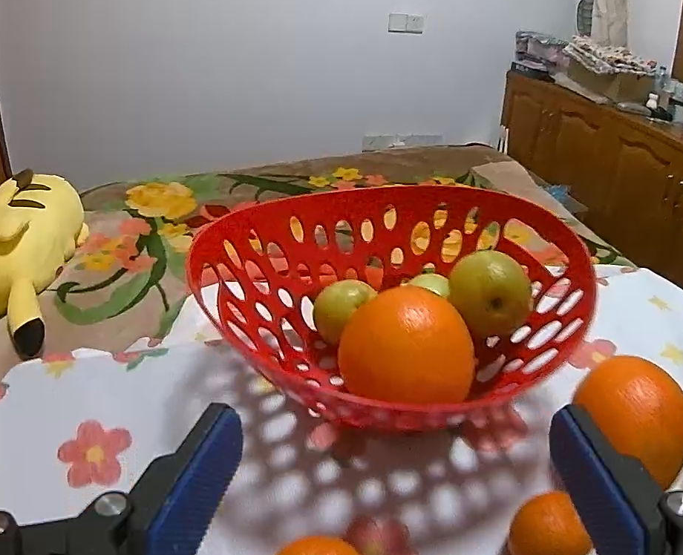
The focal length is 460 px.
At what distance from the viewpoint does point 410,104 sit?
2103mm

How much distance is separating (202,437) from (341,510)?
16.2cm

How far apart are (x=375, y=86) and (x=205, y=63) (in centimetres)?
79.1

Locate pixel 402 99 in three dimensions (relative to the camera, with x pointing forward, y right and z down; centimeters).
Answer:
(207.8, 27.6, -86.1)

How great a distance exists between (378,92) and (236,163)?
2.443ft

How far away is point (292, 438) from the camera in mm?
269

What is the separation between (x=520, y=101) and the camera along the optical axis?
6.688ft

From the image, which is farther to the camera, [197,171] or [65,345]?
[197,171]

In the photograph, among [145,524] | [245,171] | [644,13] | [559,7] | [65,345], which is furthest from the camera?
[559,7]

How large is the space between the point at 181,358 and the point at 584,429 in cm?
29.2

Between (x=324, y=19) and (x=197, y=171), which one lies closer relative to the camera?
(x=324, y=19)

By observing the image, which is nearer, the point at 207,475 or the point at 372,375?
the point at 207,475

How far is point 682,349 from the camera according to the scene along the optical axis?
324mm

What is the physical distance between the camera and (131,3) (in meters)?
1.502

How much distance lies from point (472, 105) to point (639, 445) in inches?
89.83

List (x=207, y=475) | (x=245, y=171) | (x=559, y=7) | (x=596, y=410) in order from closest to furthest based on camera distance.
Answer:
(x=207, y=475)
(x=596, y=410)
(x=245, y=171)
(x=559, y=7)

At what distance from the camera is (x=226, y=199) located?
1.190 m

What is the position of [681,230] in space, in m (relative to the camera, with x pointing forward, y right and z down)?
(1.235, 1.150, -0.170)

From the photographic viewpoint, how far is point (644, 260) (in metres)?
1.431

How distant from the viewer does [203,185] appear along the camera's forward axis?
1.250 m

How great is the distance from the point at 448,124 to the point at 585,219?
0.873 meters

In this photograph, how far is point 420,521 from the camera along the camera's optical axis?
21.9cm

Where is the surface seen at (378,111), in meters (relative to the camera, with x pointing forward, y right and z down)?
(2.088, 0.166, -0.796)
